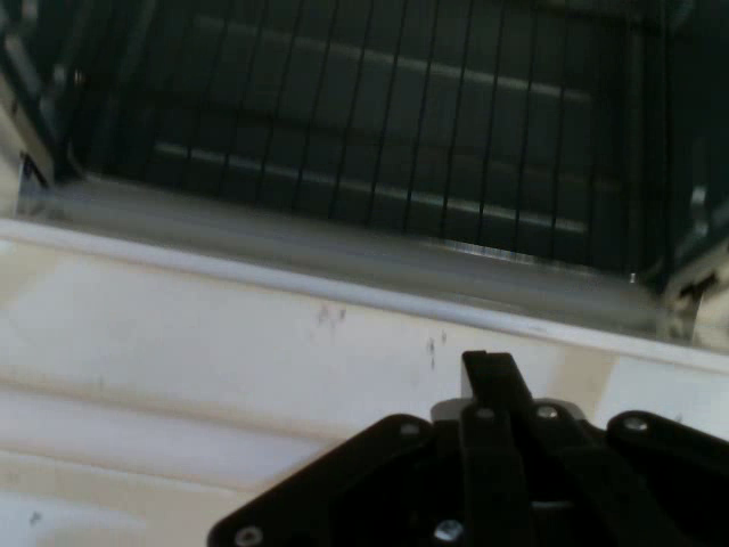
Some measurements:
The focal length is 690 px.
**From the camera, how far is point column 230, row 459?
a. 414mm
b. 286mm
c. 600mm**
a

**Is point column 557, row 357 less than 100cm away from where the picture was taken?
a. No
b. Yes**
b

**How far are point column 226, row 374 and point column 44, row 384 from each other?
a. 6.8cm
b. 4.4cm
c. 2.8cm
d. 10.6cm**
d

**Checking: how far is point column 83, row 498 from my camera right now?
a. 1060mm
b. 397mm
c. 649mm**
b

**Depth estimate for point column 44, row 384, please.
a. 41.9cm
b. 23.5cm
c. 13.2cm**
a

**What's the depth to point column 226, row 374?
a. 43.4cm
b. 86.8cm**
a

